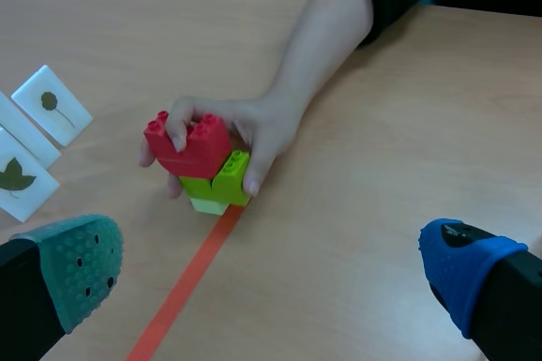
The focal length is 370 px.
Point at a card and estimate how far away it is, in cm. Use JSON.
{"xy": [42, 96], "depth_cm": 43.8}
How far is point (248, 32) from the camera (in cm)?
59.1
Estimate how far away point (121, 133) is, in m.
0.490
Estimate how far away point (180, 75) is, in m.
0.548
